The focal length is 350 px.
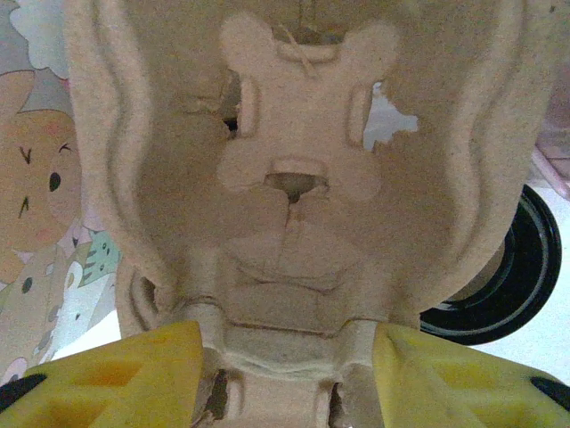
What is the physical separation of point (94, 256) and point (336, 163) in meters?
0.139

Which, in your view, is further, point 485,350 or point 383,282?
point 485,350

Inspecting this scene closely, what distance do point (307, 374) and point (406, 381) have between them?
0.041 m

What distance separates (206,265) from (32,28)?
9.2 centimetres

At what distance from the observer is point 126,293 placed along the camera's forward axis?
13.9 centimetres

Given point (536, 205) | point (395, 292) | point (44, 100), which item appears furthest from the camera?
point (536, 205)

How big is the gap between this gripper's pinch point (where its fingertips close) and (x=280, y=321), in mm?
10

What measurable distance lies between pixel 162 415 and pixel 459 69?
0.098 m

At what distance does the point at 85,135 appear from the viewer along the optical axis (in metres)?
0.083

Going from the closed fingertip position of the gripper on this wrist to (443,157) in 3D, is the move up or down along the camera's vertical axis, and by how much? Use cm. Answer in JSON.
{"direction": "up", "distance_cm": 4.7}

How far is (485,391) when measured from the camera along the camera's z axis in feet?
0.198

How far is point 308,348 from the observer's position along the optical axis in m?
0.102

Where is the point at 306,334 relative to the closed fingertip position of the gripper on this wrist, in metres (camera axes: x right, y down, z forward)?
(0.006, 0.002, 0.009)

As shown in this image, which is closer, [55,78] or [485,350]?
[55,78]

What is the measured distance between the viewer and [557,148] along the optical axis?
0.123 m

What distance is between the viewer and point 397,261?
10.2 centimetres

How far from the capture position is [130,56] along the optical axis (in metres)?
0.078

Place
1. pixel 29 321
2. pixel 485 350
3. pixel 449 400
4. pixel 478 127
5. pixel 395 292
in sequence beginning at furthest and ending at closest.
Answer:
pixel 485 350 → pixel 29 321 → pixel 395 292 → pixel 478 127 → pixel 449 400

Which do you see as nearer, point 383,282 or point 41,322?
point 383,282

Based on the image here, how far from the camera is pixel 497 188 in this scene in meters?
0.080

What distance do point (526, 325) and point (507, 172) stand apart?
7.43 inches

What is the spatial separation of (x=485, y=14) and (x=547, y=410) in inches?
2.99

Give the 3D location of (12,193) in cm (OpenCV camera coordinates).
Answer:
(-8.9, -0.7, 11.4)

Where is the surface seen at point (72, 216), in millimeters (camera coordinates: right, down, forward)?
(-93, 1, 153)

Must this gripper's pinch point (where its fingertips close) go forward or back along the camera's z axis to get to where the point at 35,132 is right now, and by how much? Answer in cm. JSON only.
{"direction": "forward", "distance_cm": 2.5}

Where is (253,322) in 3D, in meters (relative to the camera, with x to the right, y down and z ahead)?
(-0.009, 0.032, 0.104)

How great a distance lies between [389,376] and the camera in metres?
0.082
